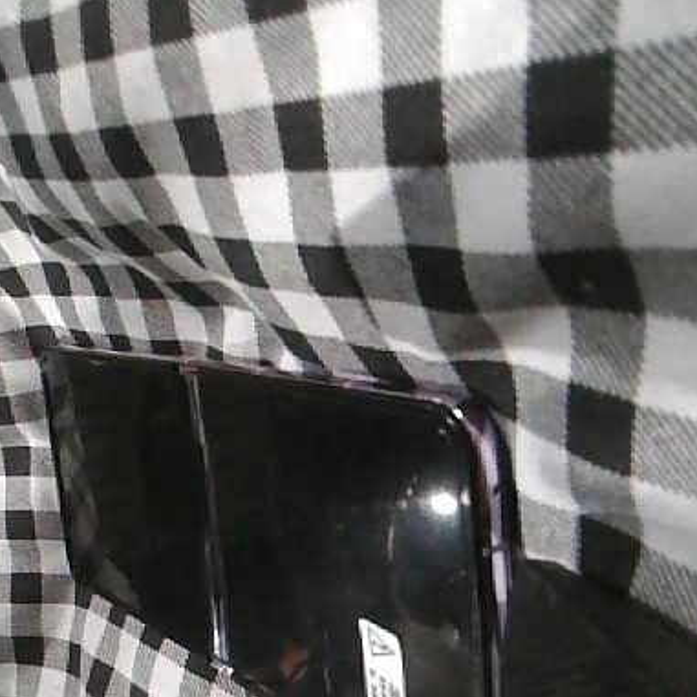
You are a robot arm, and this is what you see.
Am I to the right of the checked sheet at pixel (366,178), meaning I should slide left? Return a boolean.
false
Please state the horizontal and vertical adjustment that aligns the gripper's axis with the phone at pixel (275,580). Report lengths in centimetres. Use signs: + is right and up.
[1.0, -2.5]
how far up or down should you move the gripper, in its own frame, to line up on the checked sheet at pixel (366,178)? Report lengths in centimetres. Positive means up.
5.7
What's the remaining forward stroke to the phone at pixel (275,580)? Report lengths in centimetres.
5.1
